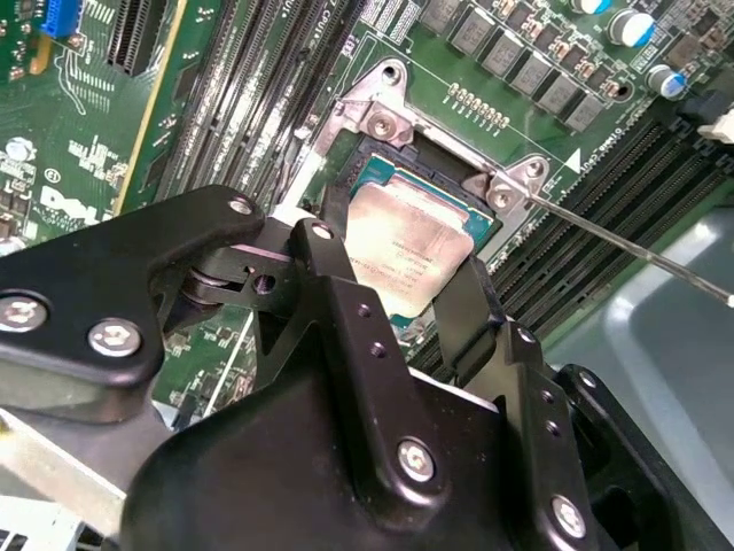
<question>Give me the range from the camera to the surface at (195, 192).</question>
<answer>0.101 m</answer>
<question>If I'm looking through this camera, how far away is the surface at (540, 177)?</question>
<answer>0.149 m</answer>
<question>How far away from the viewer does the surface at (641, 357) sit?</question>
<answer>0.160 m</answer>
<question>which is deeper the surface at (617, 115) or the surface at (533, 286)</question>
<answer>The surface at (533, 286)</answer>
<question>How much distance separates the camera from the surface at (168, 278)?</question>
<answer>0.083 m</answer>
<question>How far back from the lens is the surface at (257, 198)?</question>
<answer>0.156 m</answer>
<question>Estimate how far the surface at (533, 286) lies from the surface at (617, 115) in the physical scene.</question>
<answer>0.066 m</answer>
